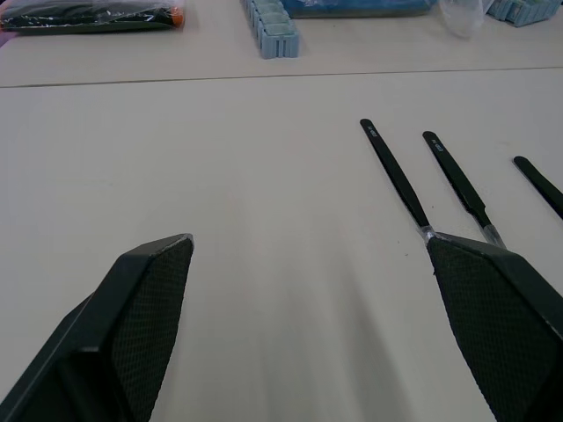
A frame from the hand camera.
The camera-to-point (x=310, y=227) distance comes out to 0.168 meters.
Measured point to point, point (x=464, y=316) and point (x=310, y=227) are 0.092 meters apart.
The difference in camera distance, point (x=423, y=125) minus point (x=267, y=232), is 0.060 meters.
